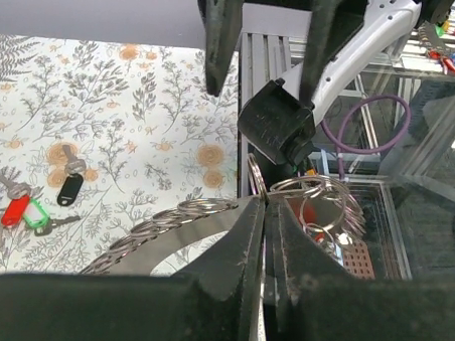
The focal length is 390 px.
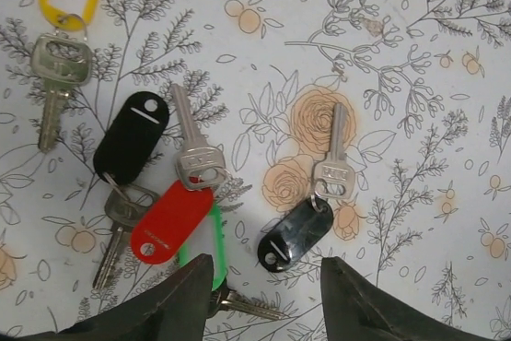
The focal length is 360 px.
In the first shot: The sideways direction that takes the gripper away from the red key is right.
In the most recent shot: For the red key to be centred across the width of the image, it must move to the right.
